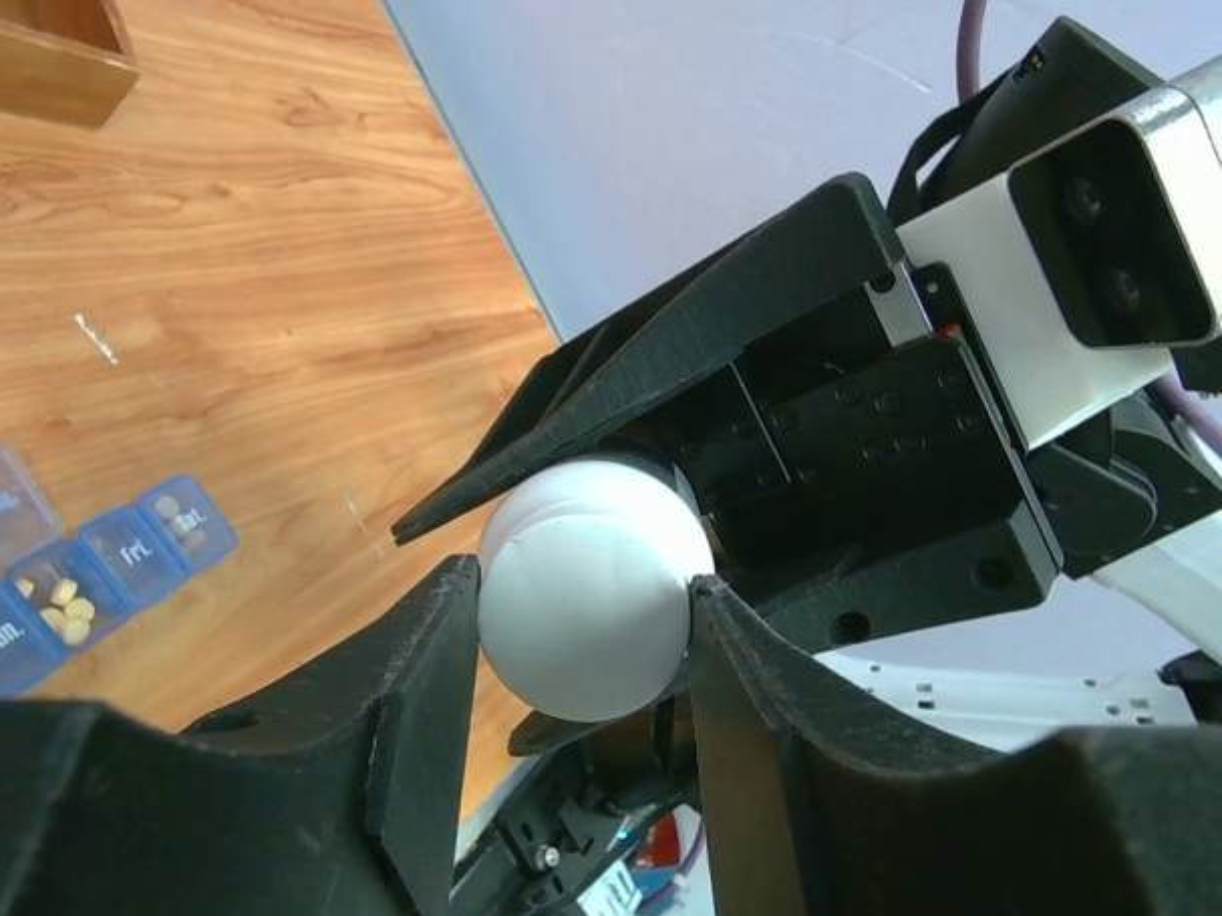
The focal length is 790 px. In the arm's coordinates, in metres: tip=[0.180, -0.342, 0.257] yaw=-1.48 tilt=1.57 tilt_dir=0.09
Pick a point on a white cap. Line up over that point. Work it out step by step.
White cap: at (592, 552)
Spot straight below the gripper: (586, 588)
Error right in the picture ~ -0.009 m
Error up in the picture ~ -0.001 m
Picture right, in the arm's axes = (cos(yaw), sin(yaw)) = (cos(-1.48), sin(-1.48)) = (0.091, -0.996)
Picture up, in the arm's axes = (-sin(yaw), cos(yaw)) = (0.996, 0.091)
Move = error right * picture right + error up * picture up = -0.009 * (0.091, -0.996) + (-0.001) * (0.996, 0.091) = (-0.002, 0.009) m
Target = tip + move = (0.180, -0.342) + (-0.002, 0.009) = (0.178, -0.333) m
Length of the move = sqrt((-0.002)**2 + 0.009**2) = 0.009 m
Lined up already (within 0.02 m)? 0.009 < 0.02, so yes
